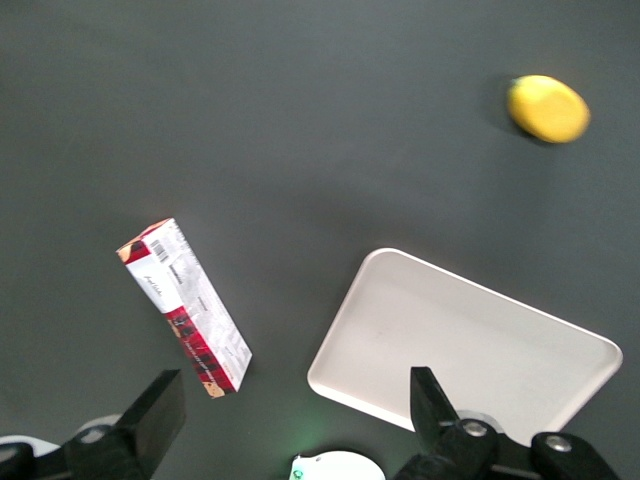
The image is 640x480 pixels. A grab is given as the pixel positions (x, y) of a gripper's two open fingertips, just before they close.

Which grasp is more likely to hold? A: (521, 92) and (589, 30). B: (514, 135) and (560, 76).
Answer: B

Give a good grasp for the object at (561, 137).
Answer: [[514, 134], [566, 80]]

